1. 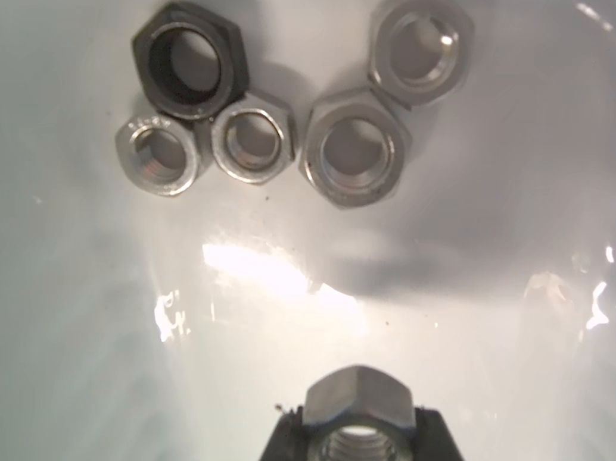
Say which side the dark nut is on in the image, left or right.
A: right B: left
B
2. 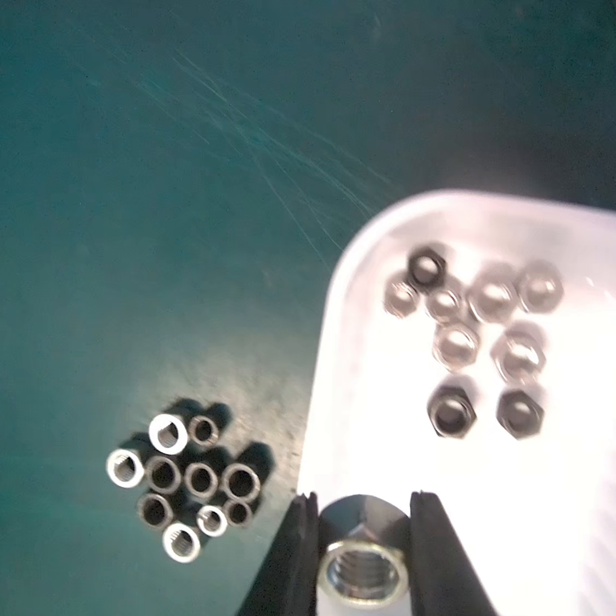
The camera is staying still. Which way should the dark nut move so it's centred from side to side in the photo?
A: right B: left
B
